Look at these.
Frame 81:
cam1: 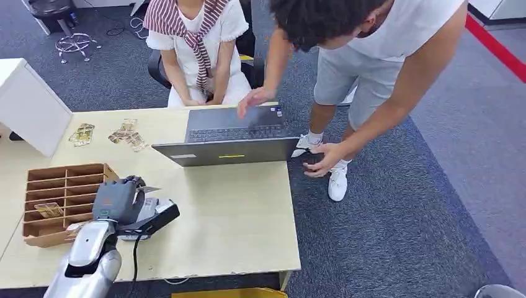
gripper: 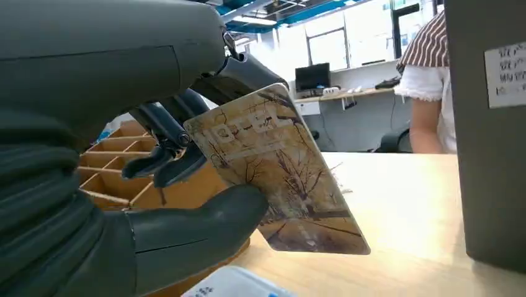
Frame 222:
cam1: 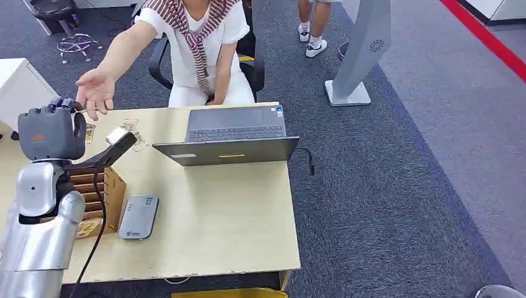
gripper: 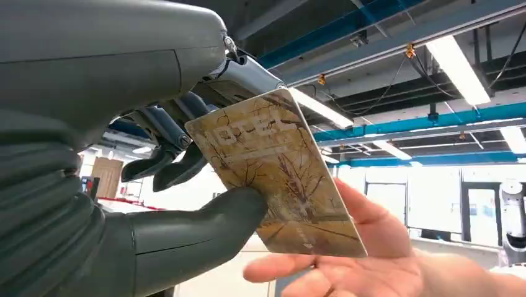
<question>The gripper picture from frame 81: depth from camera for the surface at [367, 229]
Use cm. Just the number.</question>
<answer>28.6</answer>
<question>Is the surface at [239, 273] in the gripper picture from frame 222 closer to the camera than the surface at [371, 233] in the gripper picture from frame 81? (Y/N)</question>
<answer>N</answer>
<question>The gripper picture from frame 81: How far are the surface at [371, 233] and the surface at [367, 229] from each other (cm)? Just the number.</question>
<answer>1.0</answer>
